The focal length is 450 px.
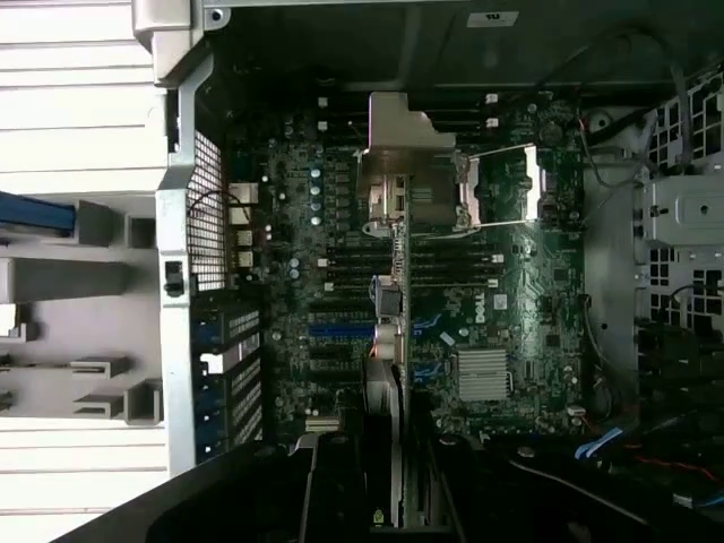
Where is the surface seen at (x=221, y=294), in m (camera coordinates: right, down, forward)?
(-0.107, 0.014, 0.340)

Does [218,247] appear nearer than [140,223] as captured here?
Yes

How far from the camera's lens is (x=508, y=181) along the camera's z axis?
38.6 centimetres

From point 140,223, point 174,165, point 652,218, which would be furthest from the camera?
point 140,223

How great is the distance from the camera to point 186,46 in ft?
0.80

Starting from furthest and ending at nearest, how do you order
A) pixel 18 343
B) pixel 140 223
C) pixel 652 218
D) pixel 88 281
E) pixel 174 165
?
1. pixel 18 343
2. pixel 140 223
3. pixel 88 281
4. pixel 652 218
5. pixel 174 165

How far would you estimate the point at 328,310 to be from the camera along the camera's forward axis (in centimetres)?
38.5

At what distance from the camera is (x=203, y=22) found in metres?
0.24

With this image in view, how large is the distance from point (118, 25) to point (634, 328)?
55.0cm

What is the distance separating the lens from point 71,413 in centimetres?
40.8

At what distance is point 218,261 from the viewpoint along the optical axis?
13.38 inches

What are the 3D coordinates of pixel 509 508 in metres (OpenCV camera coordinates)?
(0.026, 0.041, 0.078)

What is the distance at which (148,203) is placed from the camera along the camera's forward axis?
0.41 metres

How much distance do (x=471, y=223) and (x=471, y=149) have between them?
6.5cm

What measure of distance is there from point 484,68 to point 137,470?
46.7 cm

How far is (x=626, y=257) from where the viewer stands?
1.317 ft

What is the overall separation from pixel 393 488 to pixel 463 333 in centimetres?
26.9

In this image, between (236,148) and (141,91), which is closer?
(236,148)

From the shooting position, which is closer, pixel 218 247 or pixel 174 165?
pixel 174 165

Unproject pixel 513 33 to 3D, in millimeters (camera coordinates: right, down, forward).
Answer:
(102, -163, 295)

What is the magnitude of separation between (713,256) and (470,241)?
176 millimetres

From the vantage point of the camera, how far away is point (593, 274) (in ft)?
1.32

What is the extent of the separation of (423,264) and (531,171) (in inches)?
4.47
